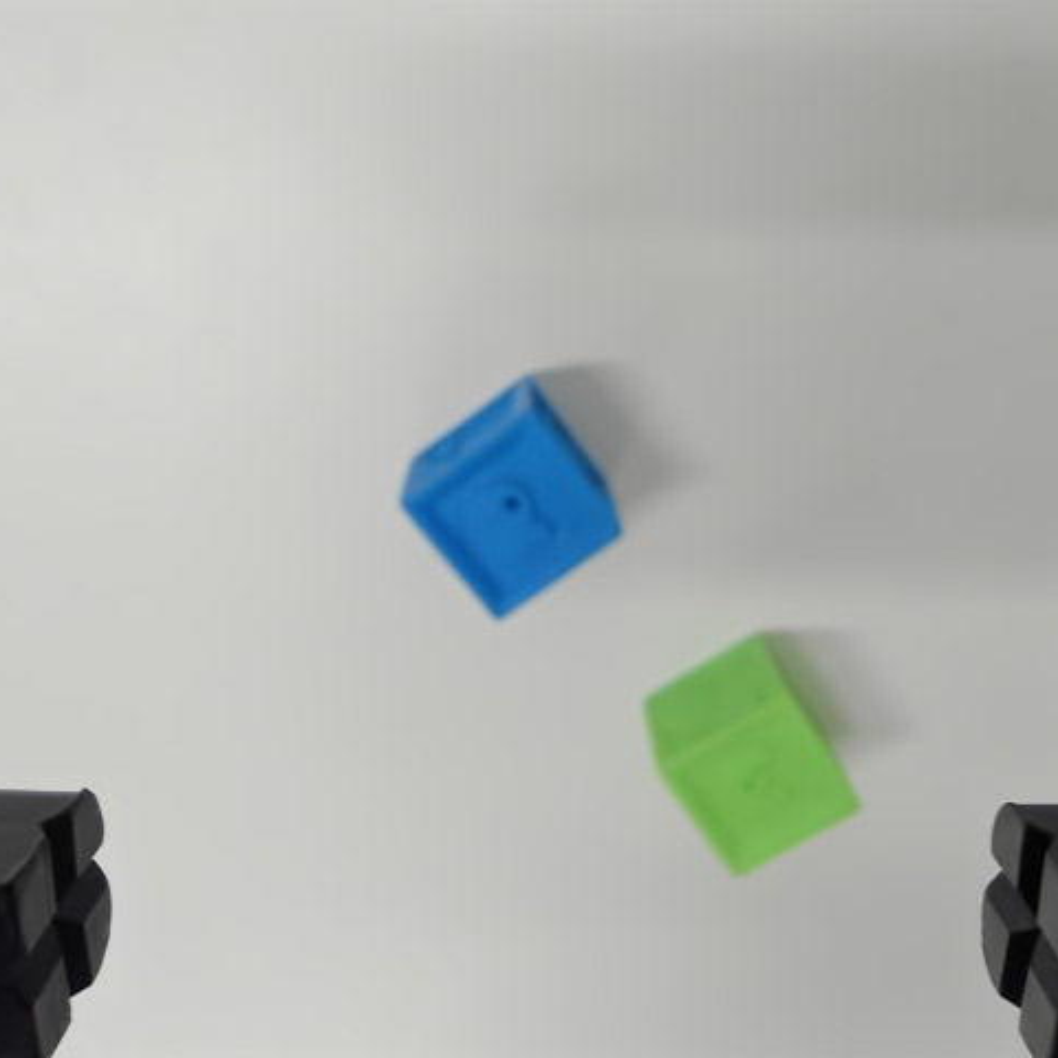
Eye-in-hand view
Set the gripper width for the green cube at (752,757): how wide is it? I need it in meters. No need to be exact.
Just about 0.06 m.
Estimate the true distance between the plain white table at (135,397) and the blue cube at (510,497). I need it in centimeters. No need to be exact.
roughly 14 cm
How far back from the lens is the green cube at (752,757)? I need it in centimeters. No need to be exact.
40 cm.
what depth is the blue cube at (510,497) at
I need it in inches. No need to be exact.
The depth is 14 in.
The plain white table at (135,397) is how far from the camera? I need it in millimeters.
Its depth is about 397 mm.
